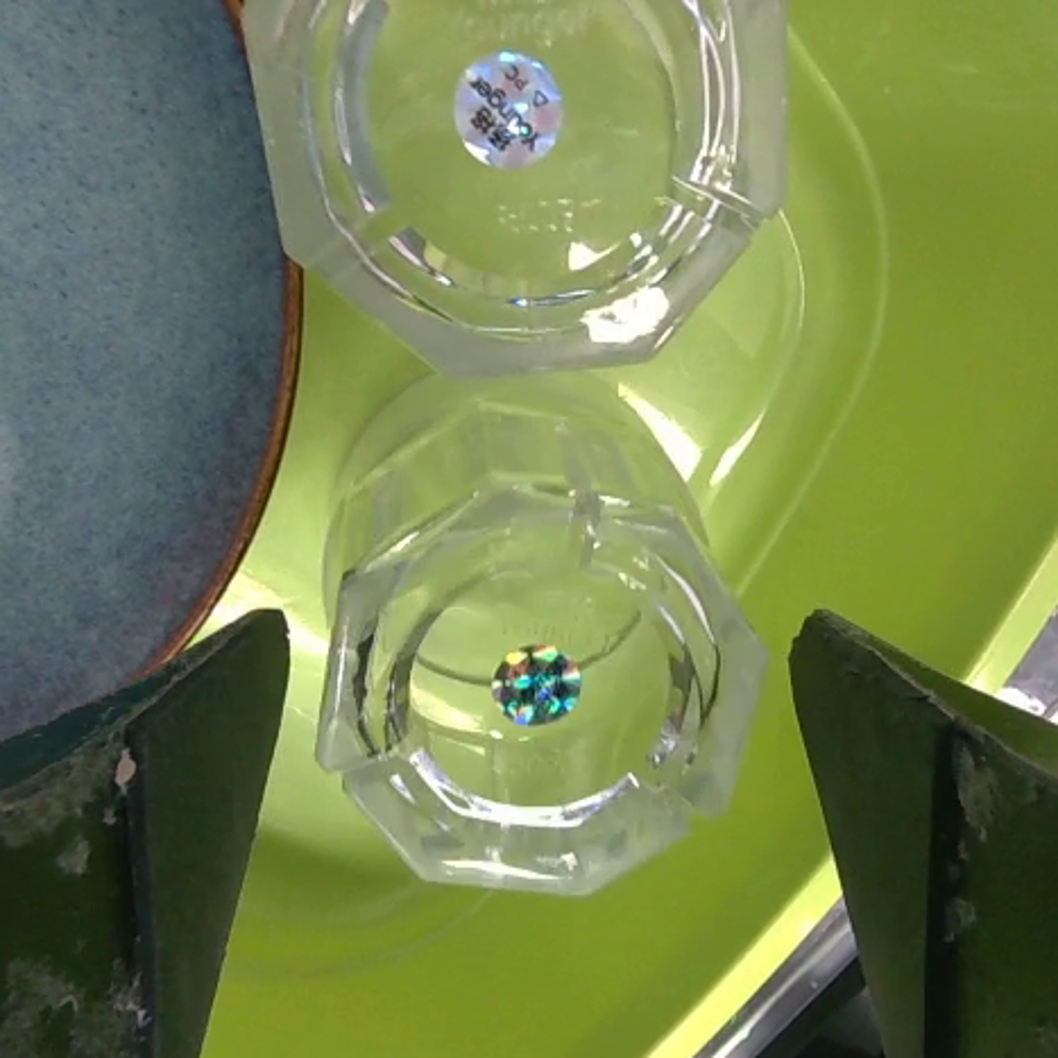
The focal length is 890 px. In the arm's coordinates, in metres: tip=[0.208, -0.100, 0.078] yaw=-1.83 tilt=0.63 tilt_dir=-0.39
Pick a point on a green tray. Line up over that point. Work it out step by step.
Green tray: at (909, 411)
Where the gripper would land: (537, 635)
Error right in the image ≈ 0.082 m
Error up in the image ≈ 0.031 m
Image right, in the arm's axes = (cos(yaw), sin(yaw)) = (cos(-1.83), sin(-1.83)) = (-0.256, -0.967)
Image up, in the arm's axes = (-sin(yaw), cos(yaw)) = (0.967, -0.256)
Move = error right · image right + error up · image up = 0.082 · (-0.256, -0.967) + 0.031 · (0.967, -0.256) = (0.009, -0.087) m
Goal = tip + move = (0.208, -0.100) + (0.009, -0.087) = (0.217, -0.187) m
Distance to move = √(0.009² + (-0.087)²) = 0.087 m
Lined up already (within 0.02 m)? 0.087 ≥ 0.02, so no
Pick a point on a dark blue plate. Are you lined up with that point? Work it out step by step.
Dark blue plate: at (64, 293)
Where the gripper would land: (537, 635)
Error right in the image ≈ -0.082 m
Error up in the image ≈ 0.057 m
Image right, in the arm's axes = (cos(yaw), sin(yaw)) = (cos(-1.83), sin(-1.83)) = (-0.256, -0.967)
Image up, in the arm's axes = (-sin(yaw), cos(yaw)) = (0.967, -0.256)
Move = error right · image right + error up · image up = -0.082 · (-0.256, -0.967) + 0.057 · (0.967, -0.256) = (0.076, 0.065) m
Goal = tip + move = (0.208, -0.100) + (0.076, 0.065) = (0.284, -0.035) m
Distance to move = √(0.076² + 0.065²) = 0.100 m
Lined up (within 0.02 m)? 0.100 ≥ 0.02, so no
